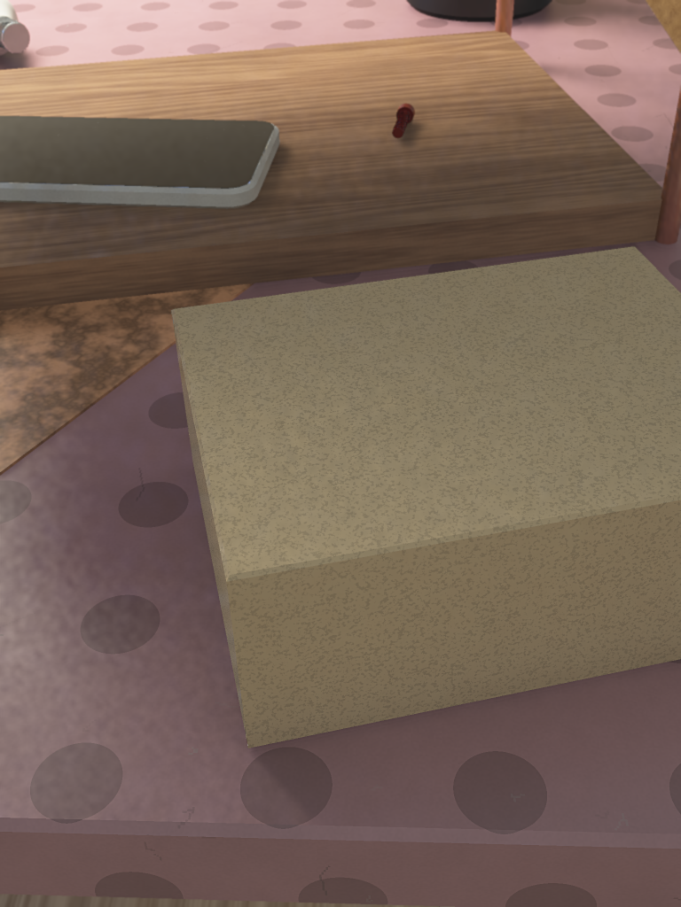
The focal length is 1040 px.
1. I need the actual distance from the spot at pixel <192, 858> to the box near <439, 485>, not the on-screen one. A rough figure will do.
Approx. 9 cm
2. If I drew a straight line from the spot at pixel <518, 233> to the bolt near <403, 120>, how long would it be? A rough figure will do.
Approx. 9 cm
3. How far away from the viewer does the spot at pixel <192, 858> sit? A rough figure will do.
Approx. 22 cm
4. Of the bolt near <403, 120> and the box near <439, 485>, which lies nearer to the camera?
The box
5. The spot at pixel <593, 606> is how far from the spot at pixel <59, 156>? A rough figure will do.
Approx. 30 cm
